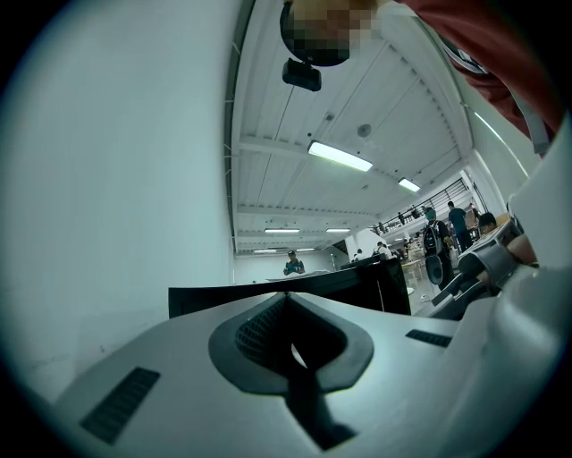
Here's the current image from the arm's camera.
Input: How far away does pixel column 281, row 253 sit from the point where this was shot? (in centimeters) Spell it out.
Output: five hundred seventy-nine centimetres
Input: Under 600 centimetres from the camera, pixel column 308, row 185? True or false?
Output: true
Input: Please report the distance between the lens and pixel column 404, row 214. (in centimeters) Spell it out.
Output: four hundred ninety-five centimetres
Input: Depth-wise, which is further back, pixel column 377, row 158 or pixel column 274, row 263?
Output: pixel column 274, row 263
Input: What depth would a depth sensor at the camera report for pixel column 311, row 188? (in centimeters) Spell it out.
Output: three hundred twenty-one centimetres
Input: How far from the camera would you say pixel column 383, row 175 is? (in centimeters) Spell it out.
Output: two hundred ninety-two centimetres
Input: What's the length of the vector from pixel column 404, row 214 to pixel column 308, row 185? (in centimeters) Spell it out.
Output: five hundred sixteen centimetres
